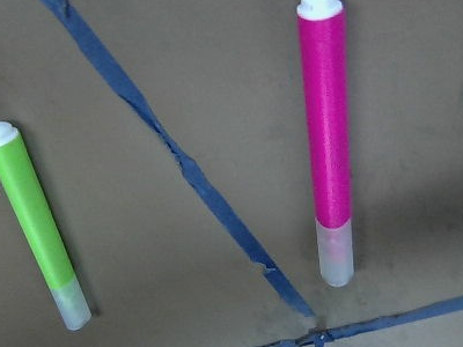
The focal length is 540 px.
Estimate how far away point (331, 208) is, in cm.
22.2
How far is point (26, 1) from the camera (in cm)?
20.1
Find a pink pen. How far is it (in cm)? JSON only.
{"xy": [321, 20], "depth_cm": 17.5}
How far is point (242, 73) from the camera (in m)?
0.205
